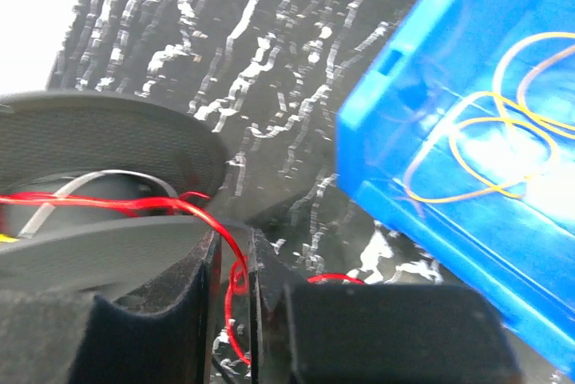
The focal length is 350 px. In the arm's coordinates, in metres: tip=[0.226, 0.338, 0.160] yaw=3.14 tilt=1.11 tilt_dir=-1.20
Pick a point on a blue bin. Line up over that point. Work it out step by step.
Blue bin: pixel (508, 242)
Spot straight below the gripper: (350, 234)
Offset right in the image ≈ 0.099 m
Offset up in the image ≈ -0.006 m
Image right, in the arm's axes = (cos(yaw), sin(yaw)) = (cos(3.14), sin(3.14)) = (-1.000, 0.002)
Image up, in the arm's axes = (-sin(yaw), cos(yaw)) = (-0.002, -1.000)
Move = offset right × image right + offset up × image up = 0.099 × (-1.000, 0.002) + (-0.006) × (-0.002, -1.000) = (-0.099, 0.006) m
New position = tip + move = (0.226, 0.338) + (-0.099, 0.006) = (0.127, 0.344) m
Length of the move = √((-0.099)² + 0.006²) = 0.099 m
Lined up before the move (within 0.02 m)? 0.099 ≥ 0.02, so no
